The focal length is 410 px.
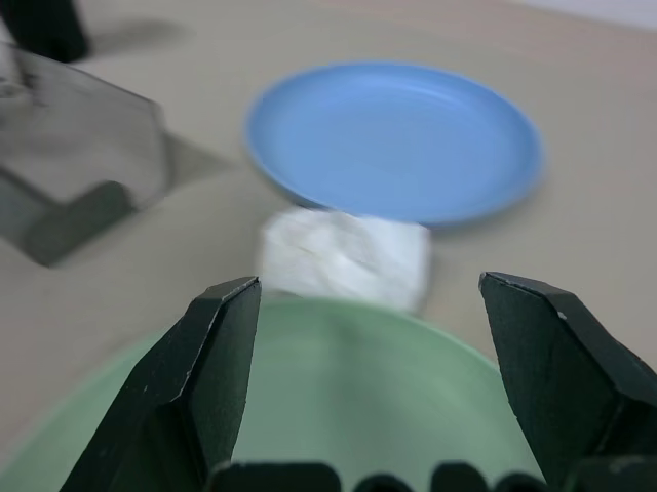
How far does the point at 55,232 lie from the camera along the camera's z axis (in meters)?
0.199

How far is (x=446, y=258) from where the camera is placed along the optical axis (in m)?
0.207

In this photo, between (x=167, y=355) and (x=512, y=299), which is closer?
(x=167, y=355)

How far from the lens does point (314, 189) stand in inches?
9.36

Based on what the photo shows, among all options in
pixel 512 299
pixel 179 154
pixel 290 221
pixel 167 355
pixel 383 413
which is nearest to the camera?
pixel 167 355

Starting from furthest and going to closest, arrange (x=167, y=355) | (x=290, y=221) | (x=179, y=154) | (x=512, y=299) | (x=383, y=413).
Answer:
(x=179, y=154), (x=290, y=221), (x=383, y=413), (x=512, y=299), (x=167, y=355)

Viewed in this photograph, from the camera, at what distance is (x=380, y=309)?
16.5 centimetres

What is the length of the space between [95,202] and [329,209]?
123 millimetres

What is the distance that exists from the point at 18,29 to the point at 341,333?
0.383 meters

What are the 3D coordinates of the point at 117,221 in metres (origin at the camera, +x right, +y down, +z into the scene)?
(-0.113, -0.012, 0.221)

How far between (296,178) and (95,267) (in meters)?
0.118

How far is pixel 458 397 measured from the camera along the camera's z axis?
156mm

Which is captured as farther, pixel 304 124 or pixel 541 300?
pixel 304 124

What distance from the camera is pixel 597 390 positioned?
2.46 inches

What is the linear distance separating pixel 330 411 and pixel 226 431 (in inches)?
3.31

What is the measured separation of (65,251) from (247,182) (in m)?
0.104

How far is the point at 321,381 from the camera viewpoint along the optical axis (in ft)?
0.522

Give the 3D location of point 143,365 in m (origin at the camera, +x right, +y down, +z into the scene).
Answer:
(-0.029, 0.020, 0.065)

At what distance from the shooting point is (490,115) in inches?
11.78

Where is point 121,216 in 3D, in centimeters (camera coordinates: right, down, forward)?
(-11.1, -1.5, 22.3)

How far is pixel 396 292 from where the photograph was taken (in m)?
0.176

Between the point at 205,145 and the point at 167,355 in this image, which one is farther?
the point at 205,145

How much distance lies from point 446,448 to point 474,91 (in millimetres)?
261
